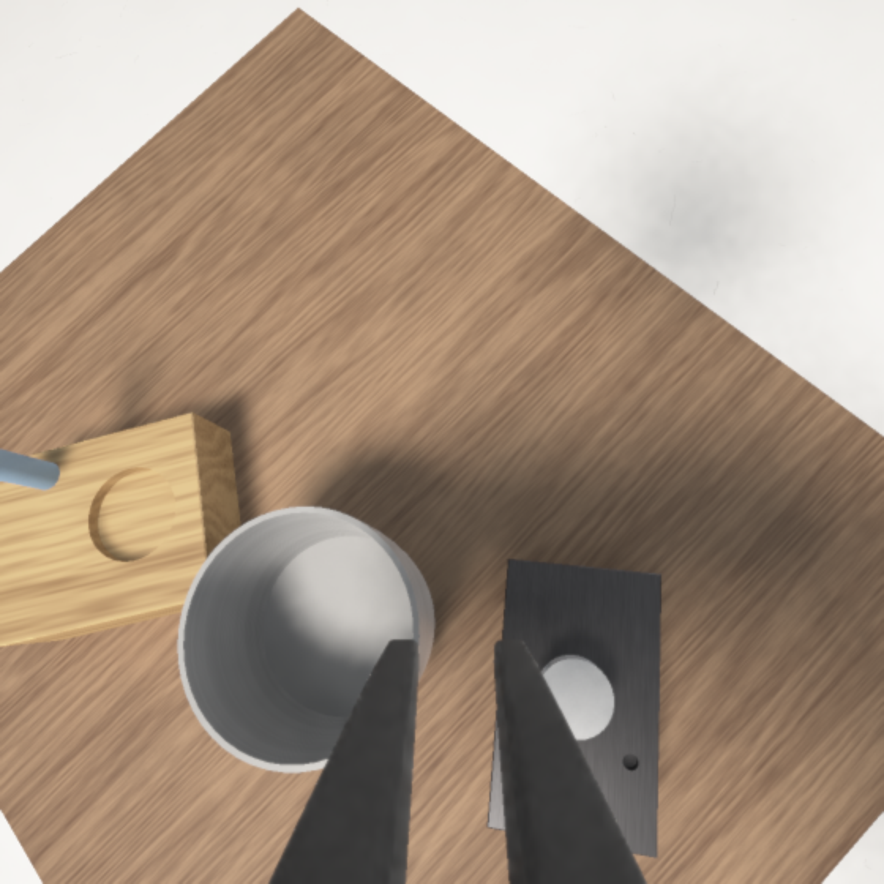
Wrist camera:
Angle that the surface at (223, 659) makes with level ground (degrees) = 87
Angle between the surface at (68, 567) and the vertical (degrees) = 90
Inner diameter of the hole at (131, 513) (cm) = 3
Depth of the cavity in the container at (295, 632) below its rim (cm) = 5
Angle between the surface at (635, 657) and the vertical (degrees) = 90
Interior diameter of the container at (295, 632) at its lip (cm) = 7
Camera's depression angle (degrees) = 73
